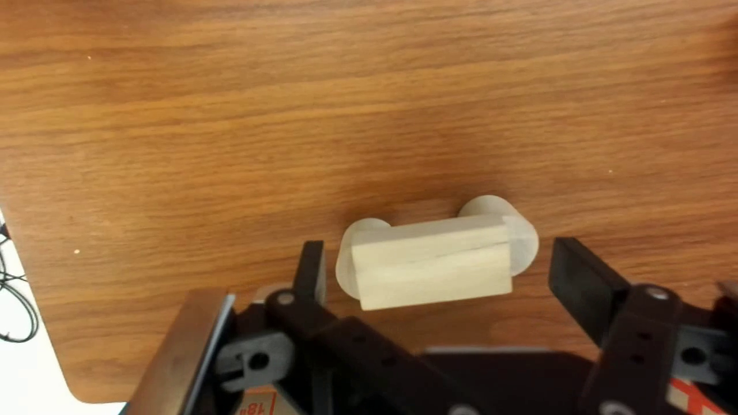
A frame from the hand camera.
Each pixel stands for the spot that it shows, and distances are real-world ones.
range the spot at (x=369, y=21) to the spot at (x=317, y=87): 3.6 cm
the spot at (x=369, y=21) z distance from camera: 18.3 cm
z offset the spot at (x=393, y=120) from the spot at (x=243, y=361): 9.2 cm
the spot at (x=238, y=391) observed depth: 10.6 cm
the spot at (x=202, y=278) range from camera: 22.6 cm
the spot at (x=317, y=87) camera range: 19.2 cm
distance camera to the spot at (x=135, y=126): 20.1 cm
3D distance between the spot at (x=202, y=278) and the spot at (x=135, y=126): 8.3 cm
